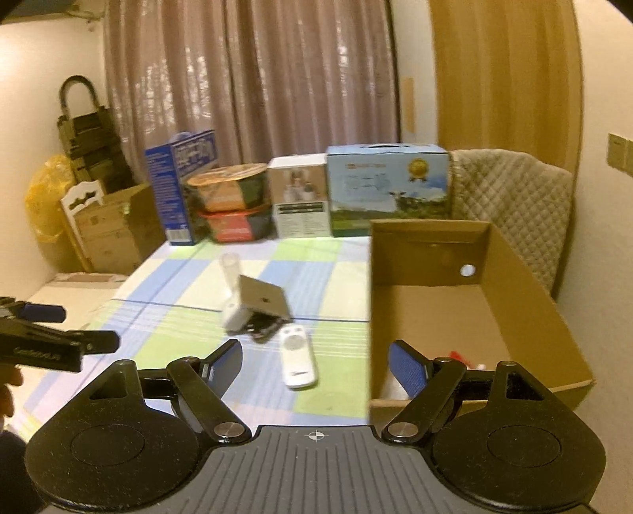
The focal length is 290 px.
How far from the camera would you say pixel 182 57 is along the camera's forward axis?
4.202 ft

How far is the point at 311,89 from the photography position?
1.35 m

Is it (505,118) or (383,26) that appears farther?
(383,26)

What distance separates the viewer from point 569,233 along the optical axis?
2.312ft

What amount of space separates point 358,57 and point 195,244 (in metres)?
1.27

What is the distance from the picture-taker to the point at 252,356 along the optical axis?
1.386ft

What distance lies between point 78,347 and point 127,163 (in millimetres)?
2181

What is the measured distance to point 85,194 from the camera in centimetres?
125.8

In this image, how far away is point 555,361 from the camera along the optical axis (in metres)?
0.23

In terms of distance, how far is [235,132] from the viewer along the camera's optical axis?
4.918ft

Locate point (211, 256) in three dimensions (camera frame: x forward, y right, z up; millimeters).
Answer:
(694, -257, 43)

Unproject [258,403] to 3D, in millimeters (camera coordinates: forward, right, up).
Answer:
(350, -74, -166)

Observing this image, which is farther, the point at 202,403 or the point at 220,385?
the point at 220,385

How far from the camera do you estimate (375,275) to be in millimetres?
522

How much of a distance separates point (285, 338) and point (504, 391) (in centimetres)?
38.5

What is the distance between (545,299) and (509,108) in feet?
2.09

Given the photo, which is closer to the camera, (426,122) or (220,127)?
(426,122)

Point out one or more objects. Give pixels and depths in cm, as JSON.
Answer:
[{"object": "open cardboard box", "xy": [526, 293], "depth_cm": 31.4}]
